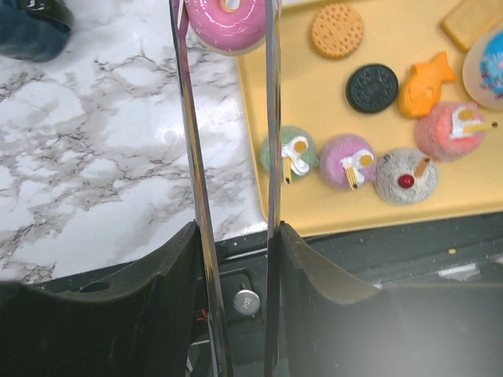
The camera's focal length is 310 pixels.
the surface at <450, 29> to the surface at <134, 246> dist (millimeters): 384
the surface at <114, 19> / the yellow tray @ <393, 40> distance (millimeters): 278
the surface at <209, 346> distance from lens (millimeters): 359
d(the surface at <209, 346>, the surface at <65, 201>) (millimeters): 237
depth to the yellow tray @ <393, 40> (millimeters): 286
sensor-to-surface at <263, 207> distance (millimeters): 321
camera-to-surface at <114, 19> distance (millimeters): 314
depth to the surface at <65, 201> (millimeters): 353
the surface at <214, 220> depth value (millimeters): 337
